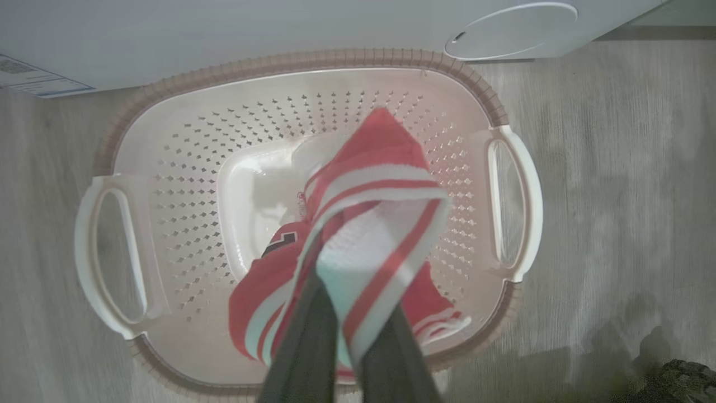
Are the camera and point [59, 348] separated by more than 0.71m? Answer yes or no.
no
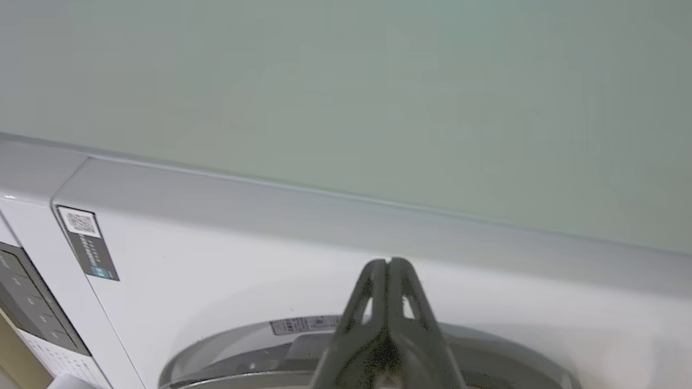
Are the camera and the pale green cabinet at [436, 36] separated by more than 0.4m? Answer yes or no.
no
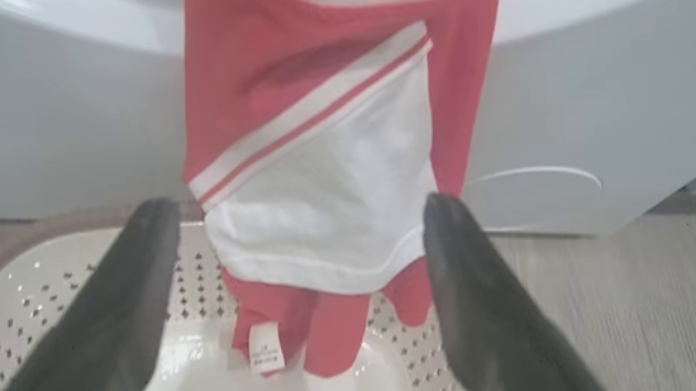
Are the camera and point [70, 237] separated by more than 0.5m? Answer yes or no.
no
